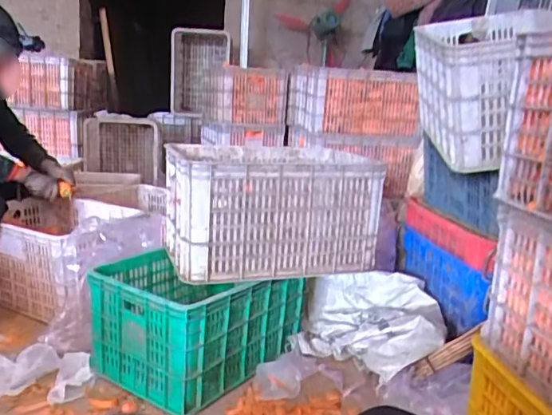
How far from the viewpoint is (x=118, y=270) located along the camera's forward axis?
4.251 ft

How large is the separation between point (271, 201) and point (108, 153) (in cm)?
181.5

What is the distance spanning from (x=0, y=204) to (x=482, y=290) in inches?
52.92

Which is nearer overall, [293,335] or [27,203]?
[293,335]

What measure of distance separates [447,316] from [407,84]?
102.9 cm

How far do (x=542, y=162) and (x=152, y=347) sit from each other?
2.729 feet

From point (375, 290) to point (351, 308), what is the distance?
8.8cm

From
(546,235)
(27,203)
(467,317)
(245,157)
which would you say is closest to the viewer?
(546,235)

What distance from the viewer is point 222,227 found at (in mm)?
1185

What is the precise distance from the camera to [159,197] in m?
2.066

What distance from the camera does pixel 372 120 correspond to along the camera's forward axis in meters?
2.100

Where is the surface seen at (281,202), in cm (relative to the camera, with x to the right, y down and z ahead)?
(1.2, -1.2, 120.4)

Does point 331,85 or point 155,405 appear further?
point 331,85

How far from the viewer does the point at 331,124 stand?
2.091 m

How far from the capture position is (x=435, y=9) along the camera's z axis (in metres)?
2.189

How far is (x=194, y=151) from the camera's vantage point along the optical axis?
4.617 feet

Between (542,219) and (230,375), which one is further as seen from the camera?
(230,375)

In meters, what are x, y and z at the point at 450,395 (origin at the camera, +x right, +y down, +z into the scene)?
(0.390, 0.420, 1.165)

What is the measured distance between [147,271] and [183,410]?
40.7 cm

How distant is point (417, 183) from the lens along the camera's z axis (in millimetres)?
1747

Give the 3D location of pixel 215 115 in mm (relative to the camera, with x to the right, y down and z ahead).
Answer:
(-282, -432, 2444)

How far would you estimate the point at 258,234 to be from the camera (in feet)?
4.000

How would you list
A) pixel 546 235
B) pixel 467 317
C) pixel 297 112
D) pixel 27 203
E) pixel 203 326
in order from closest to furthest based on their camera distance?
pixel 546 235 → pixel 203 326 → pixel 467 317 → pixel 27 203 → pixel 297 112
